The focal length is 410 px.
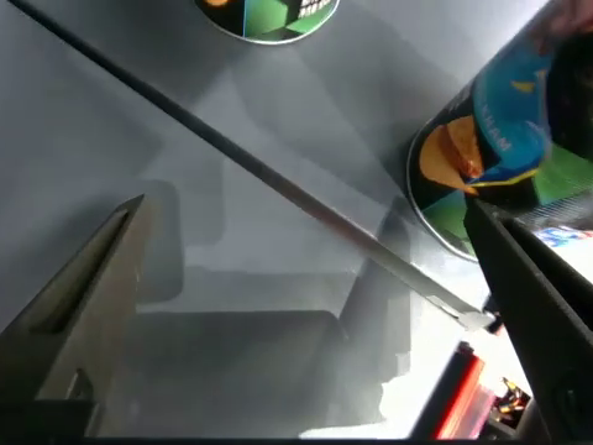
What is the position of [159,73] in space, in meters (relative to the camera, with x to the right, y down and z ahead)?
(-0.055, -0.060, 0.162)

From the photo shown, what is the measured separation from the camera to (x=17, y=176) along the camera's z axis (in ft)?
0.470

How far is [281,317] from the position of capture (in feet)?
0.474

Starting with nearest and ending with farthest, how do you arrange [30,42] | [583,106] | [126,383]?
[583,106] < [126,383] < [30,42]

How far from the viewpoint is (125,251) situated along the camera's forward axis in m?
0.101

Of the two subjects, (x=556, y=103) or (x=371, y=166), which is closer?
(x=556, y=103)

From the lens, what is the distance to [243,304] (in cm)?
14.4

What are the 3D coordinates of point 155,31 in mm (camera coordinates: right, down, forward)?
(-59, -79, 167)

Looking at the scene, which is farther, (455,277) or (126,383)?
(455,277)

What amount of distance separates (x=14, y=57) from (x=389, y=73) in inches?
5.97

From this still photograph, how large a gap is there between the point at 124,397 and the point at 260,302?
0.178 feet

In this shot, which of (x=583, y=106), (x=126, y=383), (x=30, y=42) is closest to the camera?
(x=583, y=106)

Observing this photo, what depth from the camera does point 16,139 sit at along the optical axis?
5.76 inches

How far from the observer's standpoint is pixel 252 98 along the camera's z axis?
0.542ft

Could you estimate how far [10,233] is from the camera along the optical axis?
0.138 meters

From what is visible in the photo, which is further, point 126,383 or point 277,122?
point 277,122

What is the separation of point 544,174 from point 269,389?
0.341 ft

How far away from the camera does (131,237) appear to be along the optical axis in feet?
0.350

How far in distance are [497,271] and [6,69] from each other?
18.5 cm

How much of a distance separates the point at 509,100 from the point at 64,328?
113 millimetres

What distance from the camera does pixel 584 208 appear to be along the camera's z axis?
3.91 inches

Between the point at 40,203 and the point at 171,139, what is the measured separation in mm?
52

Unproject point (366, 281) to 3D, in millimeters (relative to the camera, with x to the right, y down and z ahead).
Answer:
(26, 22, 152)
